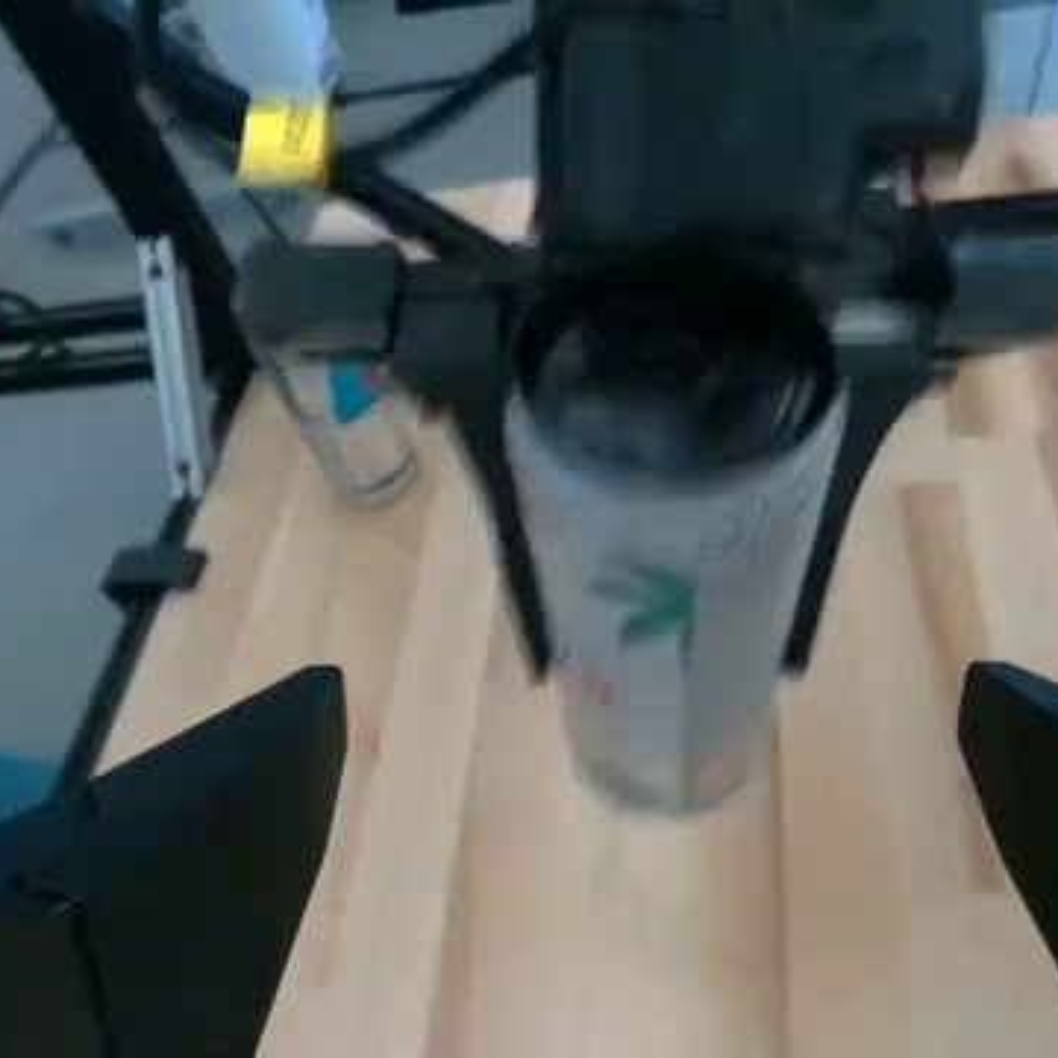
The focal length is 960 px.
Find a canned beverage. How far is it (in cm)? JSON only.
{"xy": [671, 445], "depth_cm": 15.2}
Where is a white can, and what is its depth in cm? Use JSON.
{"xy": [671, 562], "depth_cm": 16.0}
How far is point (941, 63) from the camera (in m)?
0.143
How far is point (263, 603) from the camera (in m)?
0.514
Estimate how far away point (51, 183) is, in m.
2.633
